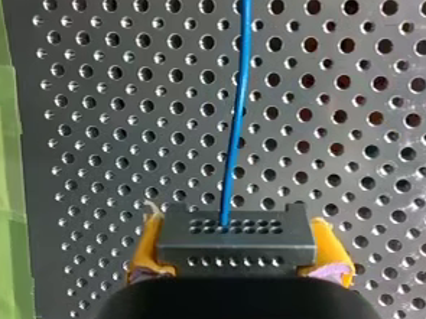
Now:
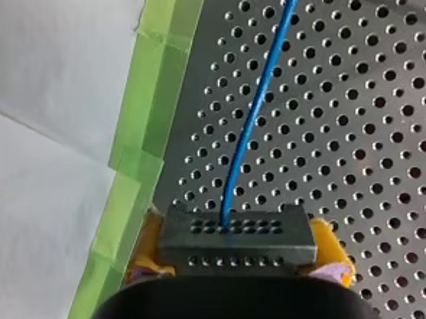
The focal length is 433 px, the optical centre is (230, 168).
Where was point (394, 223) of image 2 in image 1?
[309, 49]
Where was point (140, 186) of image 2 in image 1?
[1, 112]
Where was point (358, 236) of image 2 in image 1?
[272, 81]
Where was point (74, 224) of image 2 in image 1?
out of view
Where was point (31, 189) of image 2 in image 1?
out of view
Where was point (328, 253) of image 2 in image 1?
on the gripper
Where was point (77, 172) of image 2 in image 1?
out of view
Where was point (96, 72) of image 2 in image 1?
out of view
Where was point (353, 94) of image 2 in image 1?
out of view
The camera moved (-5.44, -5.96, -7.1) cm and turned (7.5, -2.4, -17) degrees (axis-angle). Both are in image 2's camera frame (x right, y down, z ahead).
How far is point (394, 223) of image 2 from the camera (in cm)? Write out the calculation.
In image 1: (309, 49)
Lens distortion: small
With the camera's turn undone = (309, 49) rotated by (-7.5, 2.4, 17) degrees = (348, 137)
Disparity in y = 137 - 223 = -86 px
Pixels from centre = 137 - 168 = -31 px
Depth = (focal length * move down - pixels from centre * move ahead) / disparity = (433 * (-5.96) - (-31) * (-7.1)) / (-86) = (-2580.68 - 220.1) / (-86) = -2800.78 / (-86) = 32.6 cm
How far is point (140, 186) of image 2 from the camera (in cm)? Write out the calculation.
In image 1: (1, 112)
Lens distortion: small
With the camera's turn undone = (1, 112) rotated by (-7.5, 2.4, 17) degrees = (44, 109)
Disparity in x = 44 - 140 = -96 px
Pixels from centre = 44 - 230 = -186 px
Depth = (focal length * move right - pixels from centre * move ahead) / disparity = (433 * (-5.44) - (-186) * (-7.1)) / (-96) = (-2355.52 - 1320.6) / (-96) = -3676.12 / (-96) = 38.3 cm
